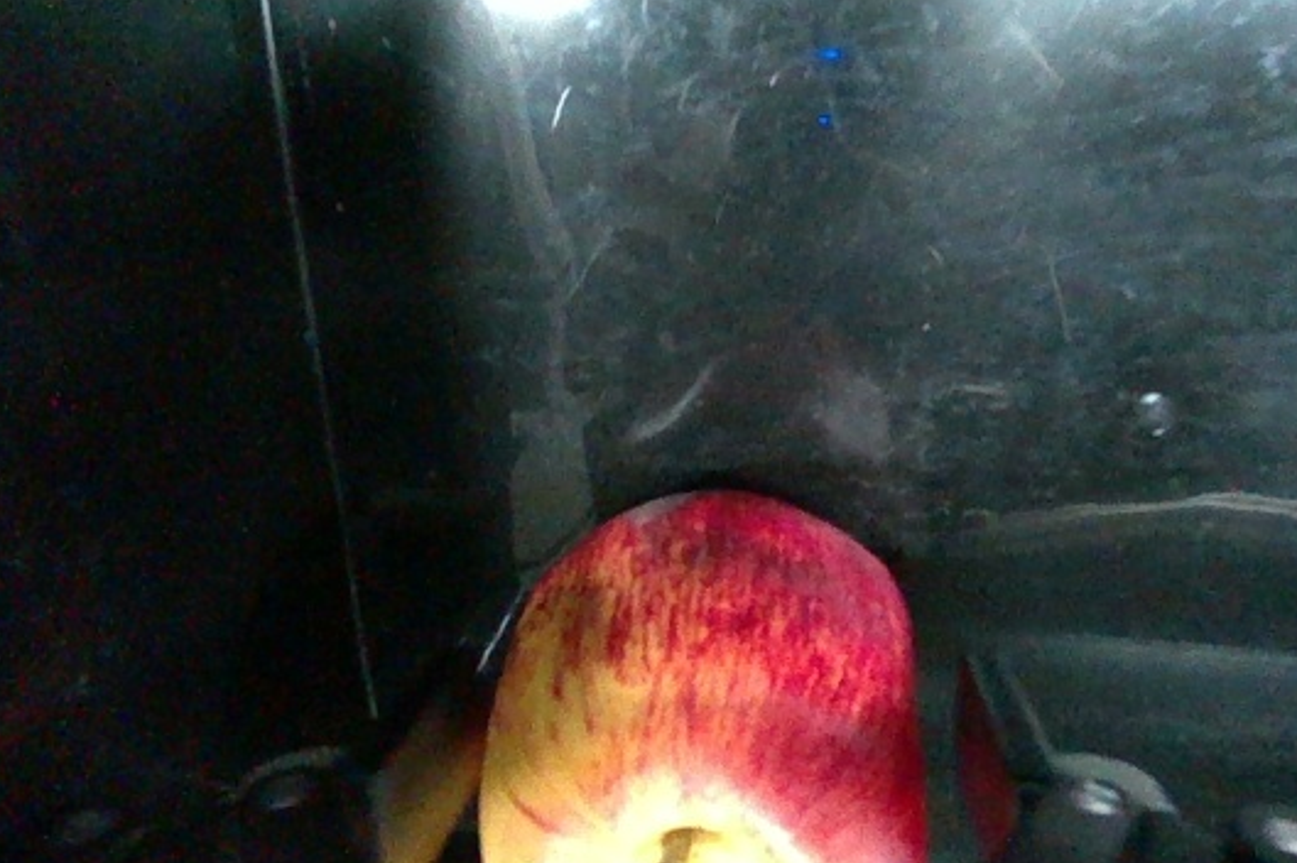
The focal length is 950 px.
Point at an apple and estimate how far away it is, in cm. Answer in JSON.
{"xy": [707, 741], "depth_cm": 11.3}
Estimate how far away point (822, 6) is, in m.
0.144
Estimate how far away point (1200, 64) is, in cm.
14.2
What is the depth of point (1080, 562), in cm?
17.3
